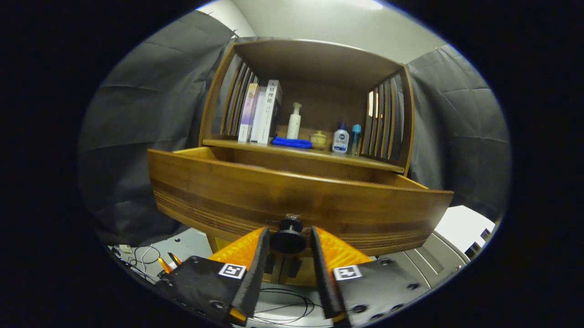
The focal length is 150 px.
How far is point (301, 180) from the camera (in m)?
0.151
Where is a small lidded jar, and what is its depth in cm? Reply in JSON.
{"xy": [318, 139], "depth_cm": 55.7}
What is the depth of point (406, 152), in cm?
31.2
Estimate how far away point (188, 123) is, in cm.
73.8
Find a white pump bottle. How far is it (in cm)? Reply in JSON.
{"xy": [294, 121], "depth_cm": 53.7}
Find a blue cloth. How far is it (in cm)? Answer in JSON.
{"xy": [292, 142], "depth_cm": 49.4}
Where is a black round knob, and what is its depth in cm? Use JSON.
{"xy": [288, 237], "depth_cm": 13.5}
